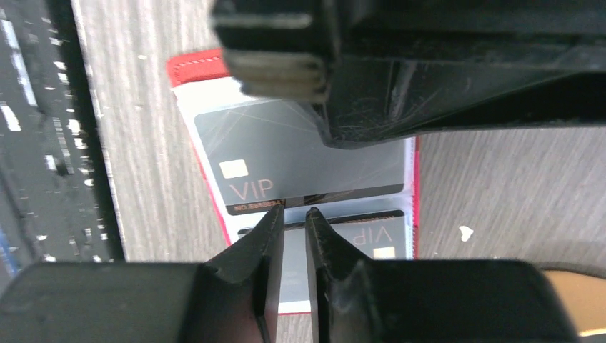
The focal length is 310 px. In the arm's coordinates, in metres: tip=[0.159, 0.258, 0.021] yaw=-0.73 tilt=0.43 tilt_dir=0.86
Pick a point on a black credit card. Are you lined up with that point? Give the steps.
Black credit card: pixel (274, 166)
Going straight down, the gripper lands at: (293, 212)
Offset right in the picture ≈ -0.008 m
Offset up in the picture ≈ 0.025 m
Picture right, in the arm's axes = (cos(yaw), sin(yaw)) = (cos(-0.73), sin(-0.73)) = (0.745, -0.667)
Picture up, in the arm's axes = (-sin(yaw), cos(yaw)) = (0.667, 0.745)
Move = offset right × picture right + offset up × picture up = -0.008 × (0.745, -0.667) + 0.025 × (0.667, 0.745) = (0.011, 0.024) m
Goal = tip + move = (0.159, 0.258) + (0.011, 0.024) = (0.170, 0.282) m
Distance to move = √(0.011² + 0.024²) = 0.026 m
Lined up (within 0.02 m)? 0.026 ≥ 0.02, so no
